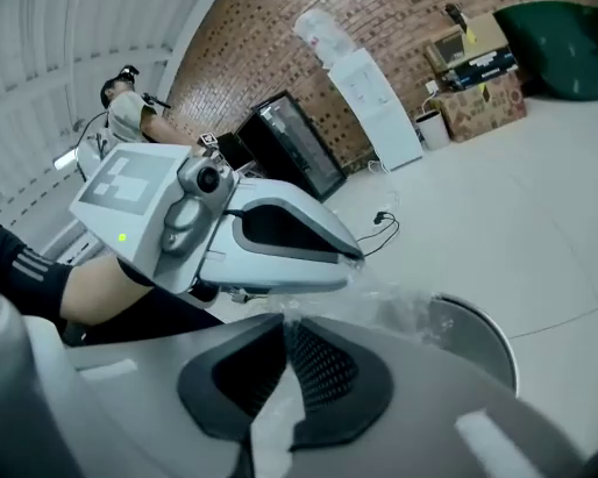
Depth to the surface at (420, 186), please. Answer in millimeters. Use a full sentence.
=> The picture puts the surface at (420, 186) at a depth of 839 millimetres.
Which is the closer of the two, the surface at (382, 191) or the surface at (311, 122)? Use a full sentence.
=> Comparing how far the surface at (382, 191) and the surface at (311, 122) are from the camera, the nearer is the surface at (382, 191).
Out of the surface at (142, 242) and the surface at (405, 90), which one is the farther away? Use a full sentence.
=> Out of the surface at (142, 242) and the surface at (405, 90), the one further from the camera is the surface at (405, 90).
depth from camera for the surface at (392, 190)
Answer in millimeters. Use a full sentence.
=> The picture puts the surface at (392, 190) at a depth of 1008 millimetres.
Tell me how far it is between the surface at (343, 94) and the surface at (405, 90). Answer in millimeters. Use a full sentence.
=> The Euclidean distance from the surface at (343, 94) to the surface at (405, 90) measures 633 millimetres.
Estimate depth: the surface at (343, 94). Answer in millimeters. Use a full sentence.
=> The surface at (343, 94) appears at a camera distance of 948 millimetres.
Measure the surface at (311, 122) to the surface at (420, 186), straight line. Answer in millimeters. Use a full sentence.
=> The real-world distance between the surface at (311, 122) and the surface at (420, 186) is approximately 1147 millimetres.
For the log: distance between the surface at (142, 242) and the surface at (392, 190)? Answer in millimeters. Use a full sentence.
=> The surface at (142, 242) and the surface at (392, 190) sit about 1191 millimetres from each other.
